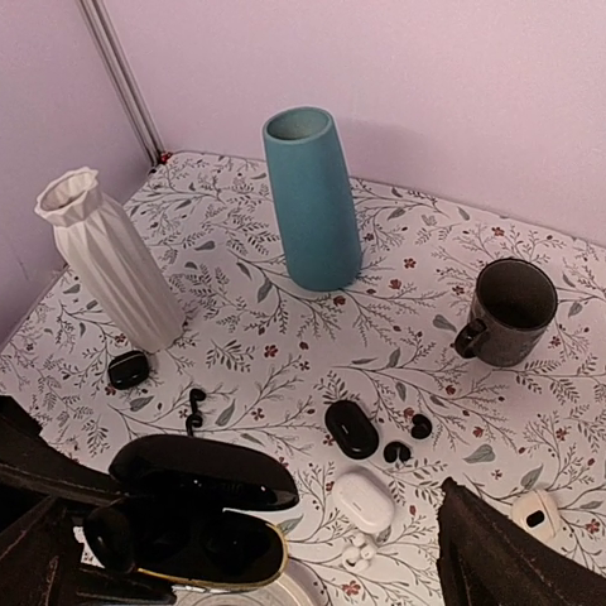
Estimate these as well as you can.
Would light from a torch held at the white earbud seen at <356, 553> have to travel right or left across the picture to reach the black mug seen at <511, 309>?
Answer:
right
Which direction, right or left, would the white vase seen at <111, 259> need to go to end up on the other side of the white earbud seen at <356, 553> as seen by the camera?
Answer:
right
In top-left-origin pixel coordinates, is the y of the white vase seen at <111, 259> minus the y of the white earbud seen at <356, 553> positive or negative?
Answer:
negative
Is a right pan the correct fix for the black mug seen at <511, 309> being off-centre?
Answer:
yes
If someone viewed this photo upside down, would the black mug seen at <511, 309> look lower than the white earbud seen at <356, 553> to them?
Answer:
yes
